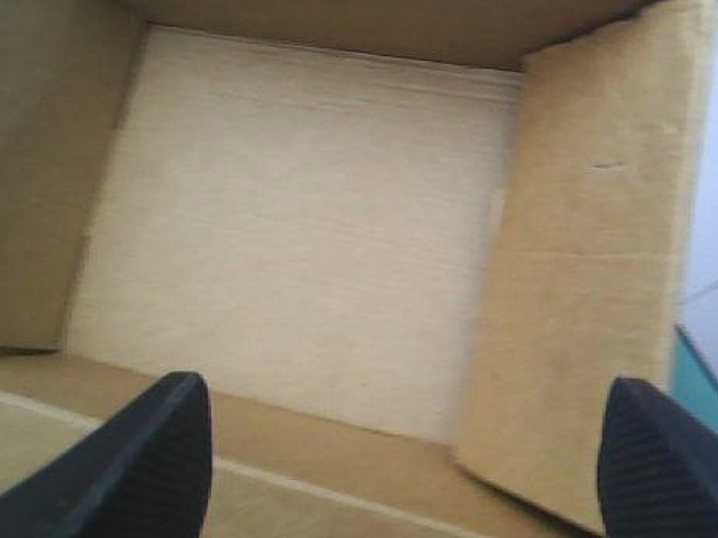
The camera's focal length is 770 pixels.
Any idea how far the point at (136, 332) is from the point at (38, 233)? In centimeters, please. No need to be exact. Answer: 7 centimeters.
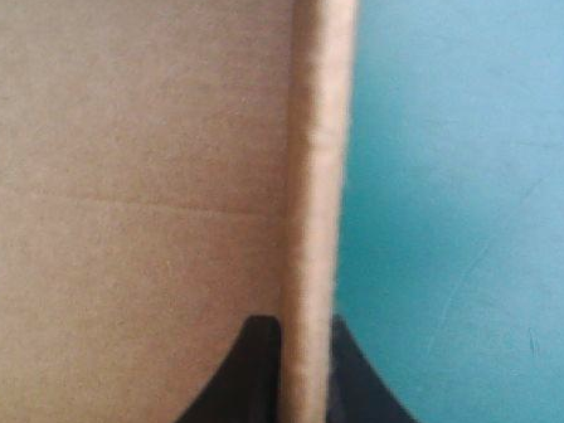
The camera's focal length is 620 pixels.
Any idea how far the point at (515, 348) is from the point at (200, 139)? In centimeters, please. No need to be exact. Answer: 10 centimeters.
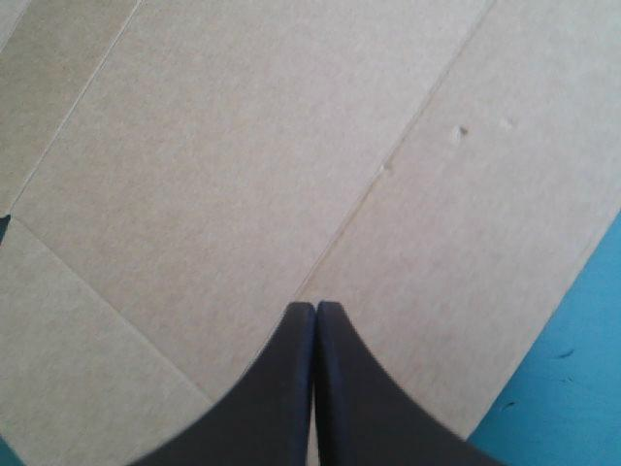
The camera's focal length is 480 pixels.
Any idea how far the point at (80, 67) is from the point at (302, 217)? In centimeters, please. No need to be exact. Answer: 18 centimeters.
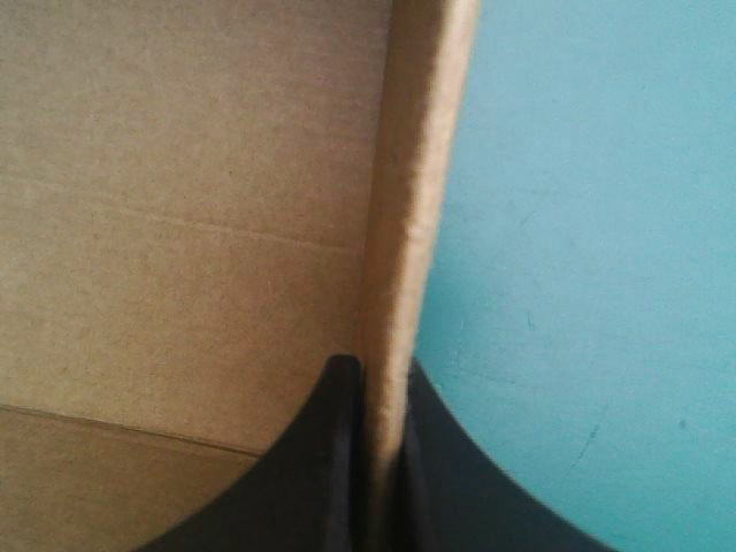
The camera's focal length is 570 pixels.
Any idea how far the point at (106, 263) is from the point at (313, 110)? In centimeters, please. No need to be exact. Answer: 8 centimeters.
